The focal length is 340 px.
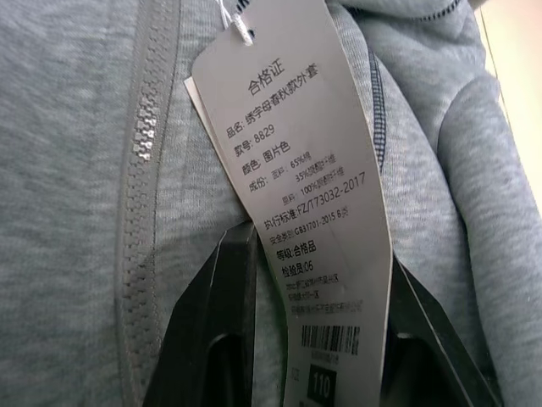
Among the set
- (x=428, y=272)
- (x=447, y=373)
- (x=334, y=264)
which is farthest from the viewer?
(x=428, y=272)

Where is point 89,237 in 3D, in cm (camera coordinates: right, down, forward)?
(-4.2, 0.8, 7.8)

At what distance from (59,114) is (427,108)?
12.9 centimetres

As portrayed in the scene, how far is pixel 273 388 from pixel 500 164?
0.345 feet

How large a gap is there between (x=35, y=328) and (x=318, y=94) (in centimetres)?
7.8

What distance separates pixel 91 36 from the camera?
0.297 ft

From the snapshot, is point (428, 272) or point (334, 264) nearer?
point (334, 264)

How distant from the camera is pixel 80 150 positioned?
0.082 meters

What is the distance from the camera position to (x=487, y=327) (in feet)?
0.344

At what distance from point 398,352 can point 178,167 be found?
7.0 cm

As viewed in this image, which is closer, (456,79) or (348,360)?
(348,360)

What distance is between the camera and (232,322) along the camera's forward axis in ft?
0.199

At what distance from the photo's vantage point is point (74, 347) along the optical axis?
2.79 inches

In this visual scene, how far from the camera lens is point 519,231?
10.6 cm

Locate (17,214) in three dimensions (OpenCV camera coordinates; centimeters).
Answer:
(-5.4, 0.3, 7.2)

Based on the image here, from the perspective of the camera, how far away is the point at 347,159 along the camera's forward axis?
0.071 meters

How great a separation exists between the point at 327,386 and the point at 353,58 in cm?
10.5

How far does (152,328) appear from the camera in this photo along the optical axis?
0.080 m

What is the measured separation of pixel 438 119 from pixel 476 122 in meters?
0.014

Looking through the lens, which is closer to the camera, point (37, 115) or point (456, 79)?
point (37, 115)

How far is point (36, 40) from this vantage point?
84 millimetres

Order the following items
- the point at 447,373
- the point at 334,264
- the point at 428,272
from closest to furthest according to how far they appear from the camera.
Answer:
the point at 447,373
the point at 334,264
the point at 428,272

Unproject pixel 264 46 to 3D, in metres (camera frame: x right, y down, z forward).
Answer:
(-0.001, -0.038, 0.082)
